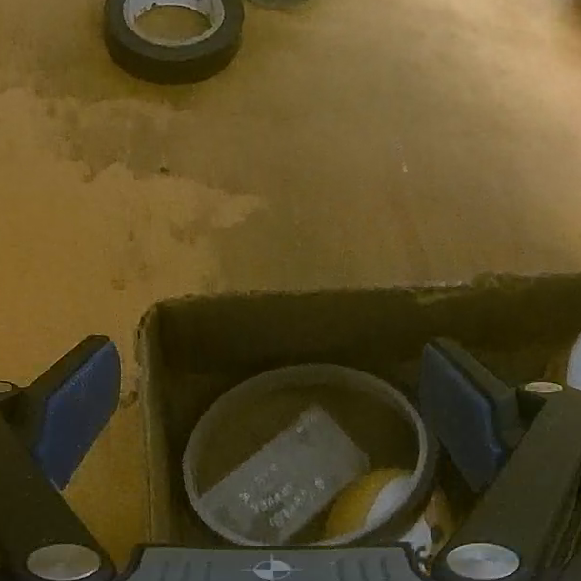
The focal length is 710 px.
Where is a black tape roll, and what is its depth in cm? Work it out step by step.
Position in the image: (158, 60)
Edge pixels: (104, 24), (242, 24)
Span in pixels = 242 − 104 = 138 px
Physical span ≈ 7.0 cm
Distance from the camera = focal length × physical span ÷ span in pixels = 710 × 7.0 ÷ 138 = 36.0 cm
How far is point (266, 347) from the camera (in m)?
0.244
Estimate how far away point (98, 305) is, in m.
0.283
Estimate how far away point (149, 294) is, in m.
0.288
